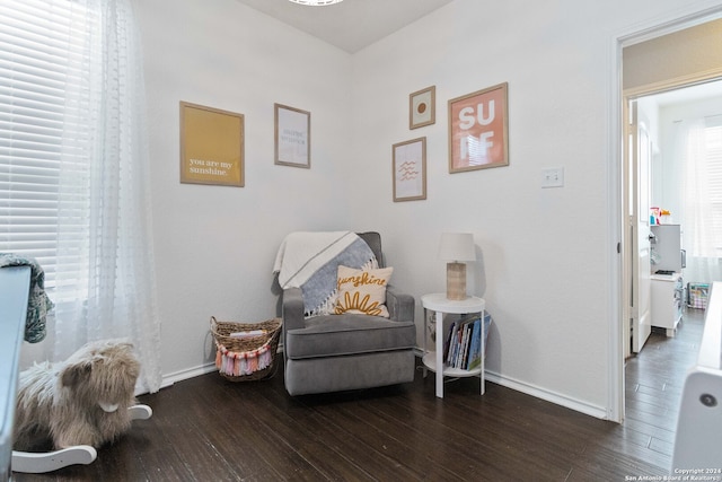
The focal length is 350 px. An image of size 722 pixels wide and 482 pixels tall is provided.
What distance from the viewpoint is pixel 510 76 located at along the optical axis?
216 cm

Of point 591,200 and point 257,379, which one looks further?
point 257,379

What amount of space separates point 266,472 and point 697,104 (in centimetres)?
594

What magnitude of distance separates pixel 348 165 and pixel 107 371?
239cm

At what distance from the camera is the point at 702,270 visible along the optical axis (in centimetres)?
430

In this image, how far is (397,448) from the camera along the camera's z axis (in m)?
1.56

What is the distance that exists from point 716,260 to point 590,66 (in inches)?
159

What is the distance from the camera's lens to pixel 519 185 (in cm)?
213

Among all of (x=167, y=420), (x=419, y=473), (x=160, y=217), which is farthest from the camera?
(x=160, y=217)

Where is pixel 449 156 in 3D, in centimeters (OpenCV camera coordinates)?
(63, -61, 249)

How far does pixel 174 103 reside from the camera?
2254mm

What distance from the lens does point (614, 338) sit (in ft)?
5.86

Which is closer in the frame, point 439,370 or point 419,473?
point 419,473

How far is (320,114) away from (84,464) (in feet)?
8.91

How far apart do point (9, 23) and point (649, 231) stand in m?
4.86

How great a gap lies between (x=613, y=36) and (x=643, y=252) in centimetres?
205

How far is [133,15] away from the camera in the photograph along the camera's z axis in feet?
6.66

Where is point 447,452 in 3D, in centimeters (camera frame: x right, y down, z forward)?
(38, 93, 153)

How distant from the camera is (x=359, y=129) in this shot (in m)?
3.21

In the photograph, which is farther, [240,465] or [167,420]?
[167,420]

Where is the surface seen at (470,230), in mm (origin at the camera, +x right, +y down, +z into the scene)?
(751, -69, 2377)

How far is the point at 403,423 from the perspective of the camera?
176cm

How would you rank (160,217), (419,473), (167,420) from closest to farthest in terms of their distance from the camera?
(419,473)
(167,420)
(160,217)
